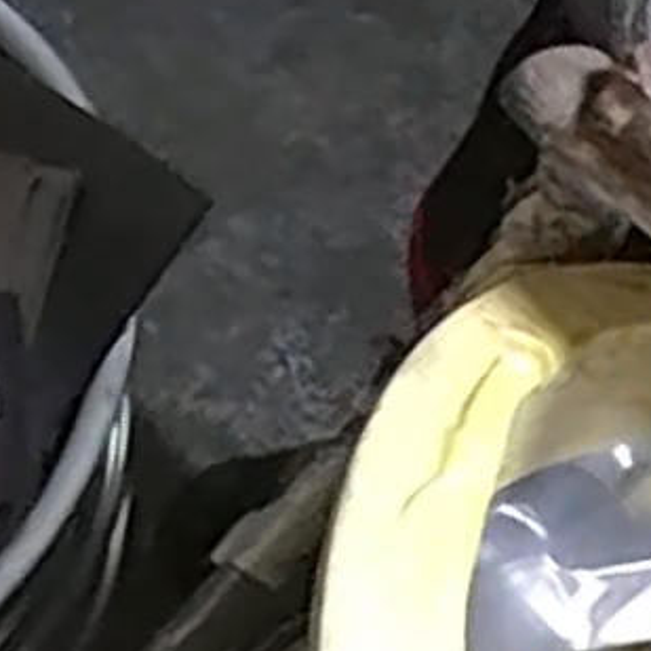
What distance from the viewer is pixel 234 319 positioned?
3.906ft

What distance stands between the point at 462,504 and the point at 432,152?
104.8cm

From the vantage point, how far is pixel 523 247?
0.476 metres

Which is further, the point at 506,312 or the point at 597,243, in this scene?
the point at 597,243

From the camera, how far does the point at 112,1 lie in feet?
4.130

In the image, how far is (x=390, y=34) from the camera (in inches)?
51.35

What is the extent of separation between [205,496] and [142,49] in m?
0.392

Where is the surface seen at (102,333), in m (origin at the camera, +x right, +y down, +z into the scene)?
(-0.114, 0.004, 0.759)

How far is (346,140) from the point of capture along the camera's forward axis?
1.270 metres

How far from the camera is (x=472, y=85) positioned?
4.194 feet

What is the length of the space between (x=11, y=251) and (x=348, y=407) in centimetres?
43.1

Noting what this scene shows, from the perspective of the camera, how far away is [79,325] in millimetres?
756

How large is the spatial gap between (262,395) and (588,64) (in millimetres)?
912

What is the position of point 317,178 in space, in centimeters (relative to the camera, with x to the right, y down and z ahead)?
(-0.7, -12.4, 125.5)

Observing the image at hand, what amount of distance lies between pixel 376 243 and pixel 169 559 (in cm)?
31.6

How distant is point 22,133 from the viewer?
0.782 metres

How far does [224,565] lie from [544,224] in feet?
0.479

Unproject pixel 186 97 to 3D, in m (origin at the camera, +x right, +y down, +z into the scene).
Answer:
(-0.118, -0.193, 1.256)

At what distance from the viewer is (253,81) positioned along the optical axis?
4.182 feet
